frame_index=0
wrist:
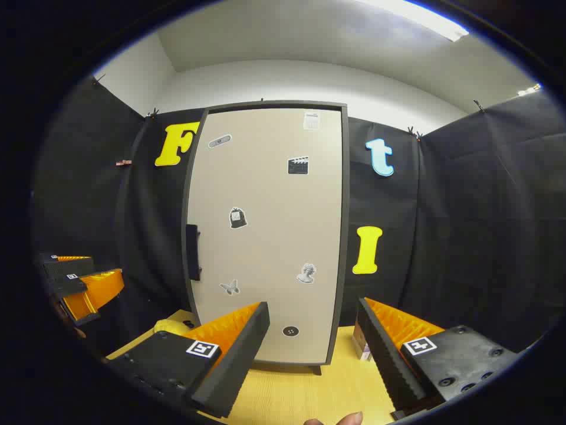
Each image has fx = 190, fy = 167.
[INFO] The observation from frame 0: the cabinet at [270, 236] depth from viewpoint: 38.2 cm
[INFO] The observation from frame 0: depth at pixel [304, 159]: 38.4 cm
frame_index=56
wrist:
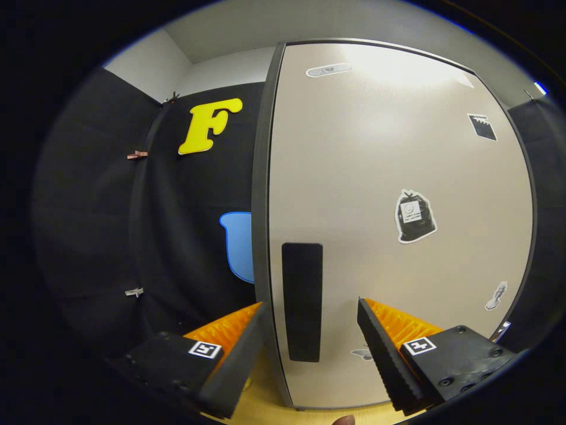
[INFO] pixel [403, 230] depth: 13.3 cm
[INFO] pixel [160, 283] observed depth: 61.8 cm
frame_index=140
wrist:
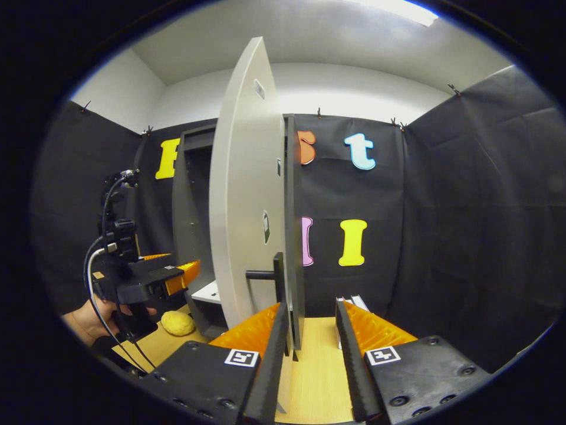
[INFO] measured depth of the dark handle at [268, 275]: 14.3 cm
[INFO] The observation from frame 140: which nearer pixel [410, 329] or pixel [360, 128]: Pixel [410, 329]
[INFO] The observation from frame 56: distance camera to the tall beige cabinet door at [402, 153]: 13.5 cm
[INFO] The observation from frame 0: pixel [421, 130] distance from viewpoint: 93.9 cm
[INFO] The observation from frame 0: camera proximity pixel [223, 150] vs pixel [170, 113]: Pixel [223, 150]
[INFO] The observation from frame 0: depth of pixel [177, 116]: 90.2 cm
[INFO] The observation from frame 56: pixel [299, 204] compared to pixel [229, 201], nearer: Pixel [299, 204]
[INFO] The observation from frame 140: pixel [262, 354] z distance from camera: 6.9 cm
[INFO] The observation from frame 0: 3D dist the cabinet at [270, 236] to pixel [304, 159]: 19.5 cm
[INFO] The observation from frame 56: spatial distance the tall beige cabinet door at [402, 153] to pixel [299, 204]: 10.6 cm
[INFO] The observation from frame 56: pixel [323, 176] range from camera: 15.1 cm
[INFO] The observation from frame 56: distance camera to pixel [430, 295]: 12.1 cm
